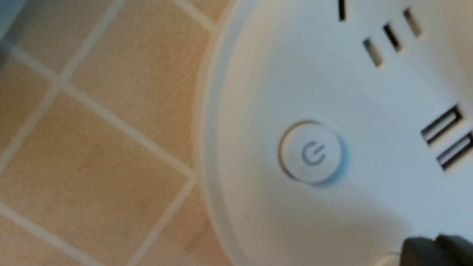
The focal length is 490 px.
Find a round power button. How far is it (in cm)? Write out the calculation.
Position in the image: (310, 151)
Edge pixels: (279, 153), (341, 153)
Span in pixels = 341 - 279 = 62 px
Real span ≈ 1.6 cm
Depth = focal length × real span / span in pixels = 490 × 1.6 / 62 = 12.6 cm
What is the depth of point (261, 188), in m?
0.123
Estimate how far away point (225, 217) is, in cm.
12.5
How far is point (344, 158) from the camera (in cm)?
12.6
